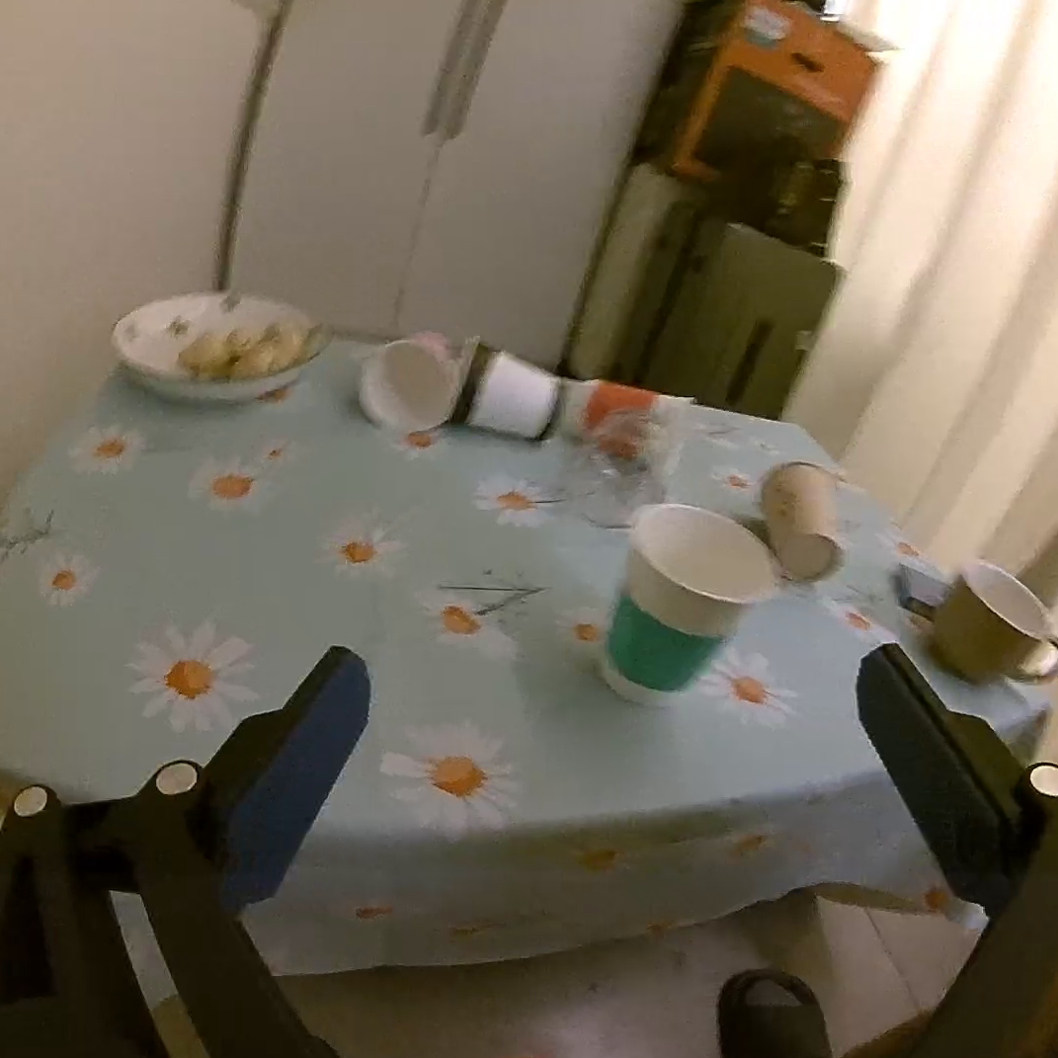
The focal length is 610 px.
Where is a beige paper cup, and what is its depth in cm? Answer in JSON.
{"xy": [798, 502], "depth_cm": 47.0}
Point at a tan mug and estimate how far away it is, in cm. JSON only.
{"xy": [990, 622], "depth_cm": 38.7}
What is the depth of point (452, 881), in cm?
23.5
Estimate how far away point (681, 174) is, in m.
1.33
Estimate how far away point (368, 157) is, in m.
1.30
